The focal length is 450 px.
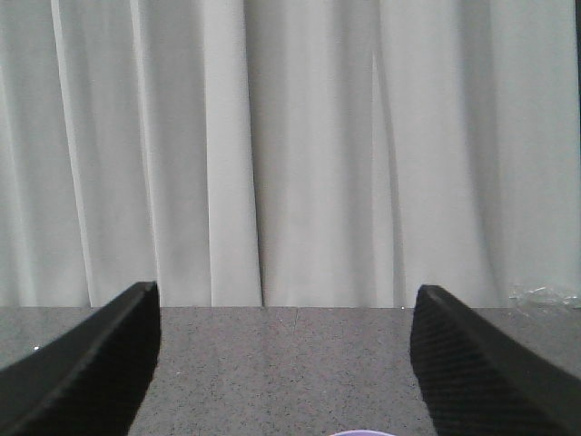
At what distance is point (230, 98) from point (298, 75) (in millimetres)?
120

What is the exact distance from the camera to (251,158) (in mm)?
764

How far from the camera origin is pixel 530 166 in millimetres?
753

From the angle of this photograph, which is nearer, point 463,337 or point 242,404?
point 463,337

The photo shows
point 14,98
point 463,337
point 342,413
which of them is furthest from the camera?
point 14,98

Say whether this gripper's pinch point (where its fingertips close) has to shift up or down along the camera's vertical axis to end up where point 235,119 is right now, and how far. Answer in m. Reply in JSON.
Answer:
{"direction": "up", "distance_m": 0.168}

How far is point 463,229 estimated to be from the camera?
0.769 meters

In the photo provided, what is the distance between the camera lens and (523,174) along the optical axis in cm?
75.9

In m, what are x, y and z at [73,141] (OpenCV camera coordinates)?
(-0.370, -0.107, 0.782)

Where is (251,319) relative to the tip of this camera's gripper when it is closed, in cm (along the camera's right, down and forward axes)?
(-6.3, 16.8, 64.6)

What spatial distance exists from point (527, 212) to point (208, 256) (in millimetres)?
564

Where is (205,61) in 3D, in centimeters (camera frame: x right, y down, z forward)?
(-13.5, -23.3, 74.2)

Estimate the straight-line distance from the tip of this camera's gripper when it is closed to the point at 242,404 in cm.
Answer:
48.8

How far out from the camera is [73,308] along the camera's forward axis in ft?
2.799

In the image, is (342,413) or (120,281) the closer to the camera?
(342,413)

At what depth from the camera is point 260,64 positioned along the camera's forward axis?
756 millimetres

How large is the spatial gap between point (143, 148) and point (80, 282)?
0.283m

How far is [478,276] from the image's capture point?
0.786 meters

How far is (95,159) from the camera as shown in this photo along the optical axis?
79.0 centimetres

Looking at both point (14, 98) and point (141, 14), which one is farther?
point (14, 98)

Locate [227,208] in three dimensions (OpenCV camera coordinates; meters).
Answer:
(-0.105, 0.009, 0.779)

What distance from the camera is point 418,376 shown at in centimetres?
11.5

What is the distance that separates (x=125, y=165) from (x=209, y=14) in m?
0.296

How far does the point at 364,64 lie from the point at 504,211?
0.350m

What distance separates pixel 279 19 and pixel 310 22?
0.051m

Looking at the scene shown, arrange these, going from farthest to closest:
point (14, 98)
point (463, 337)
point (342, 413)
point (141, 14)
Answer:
point (14, 98) > point (141, 14) > point (342, 413) > point (463, 337)

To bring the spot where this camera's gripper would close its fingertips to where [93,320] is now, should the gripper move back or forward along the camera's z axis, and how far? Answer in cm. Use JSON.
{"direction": "back", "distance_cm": 2.7}
